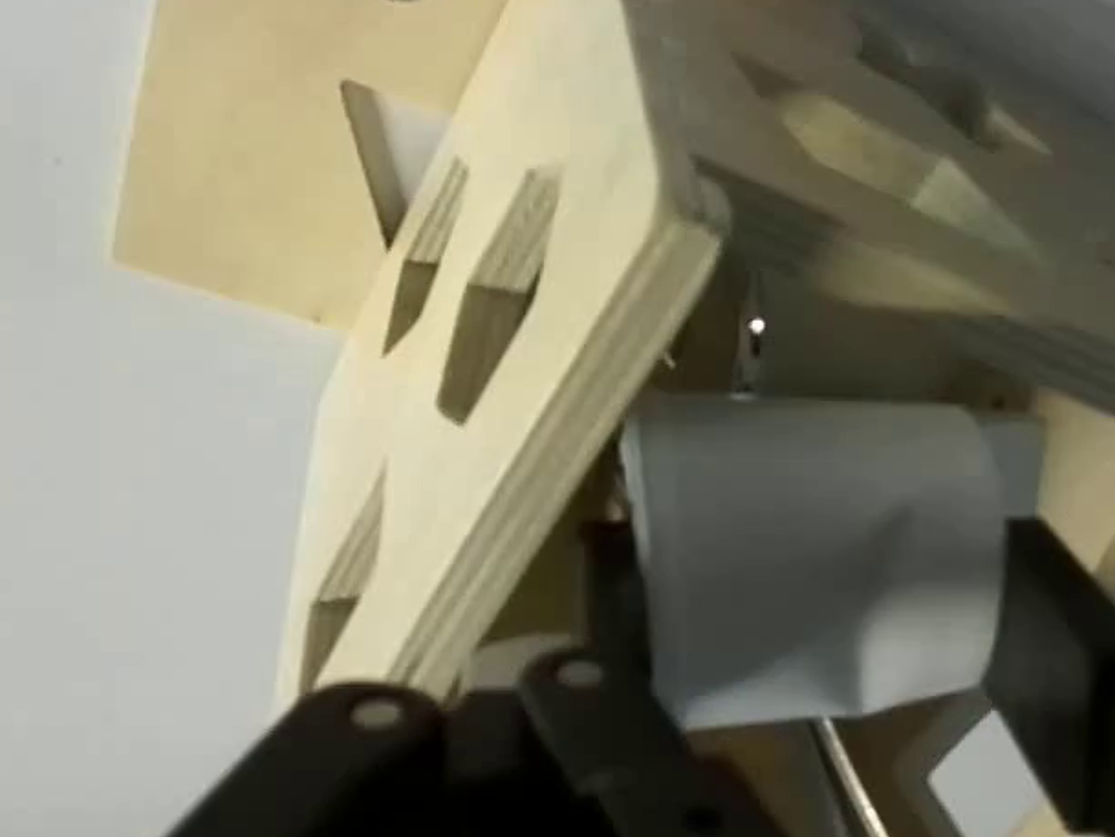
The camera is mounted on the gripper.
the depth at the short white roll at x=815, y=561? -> Roughly 157 millimeters
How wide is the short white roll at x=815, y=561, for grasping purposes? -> Roughly 42 millimeters
